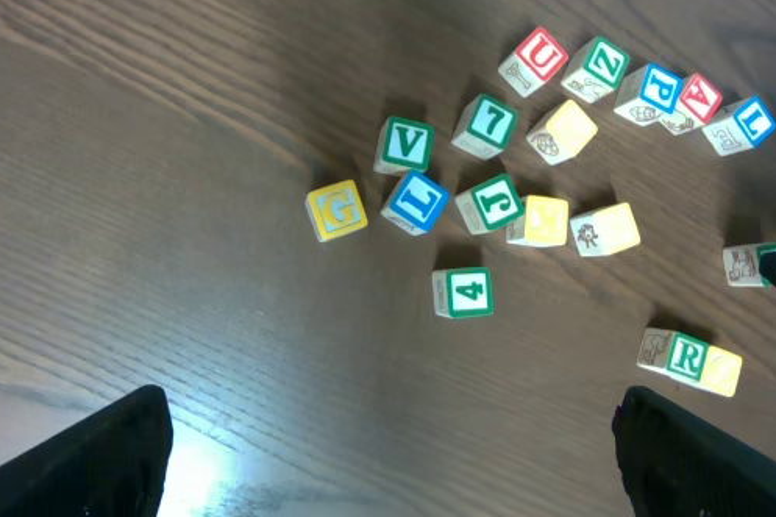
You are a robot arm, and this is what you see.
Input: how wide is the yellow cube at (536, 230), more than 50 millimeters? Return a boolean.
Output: False
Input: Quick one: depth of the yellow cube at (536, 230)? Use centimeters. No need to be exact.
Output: Roughly 34 centimeters from the viewpoint.
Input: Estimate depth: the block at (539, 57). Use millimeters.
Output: It's 346 millimeters away.
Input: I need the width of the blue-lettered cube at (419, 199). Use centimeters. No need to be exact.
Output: About 3 centimeters, judging by the image.
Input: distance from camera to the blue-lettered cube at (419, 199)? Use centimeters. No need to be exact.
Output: Its depth is about 32 centimeters.
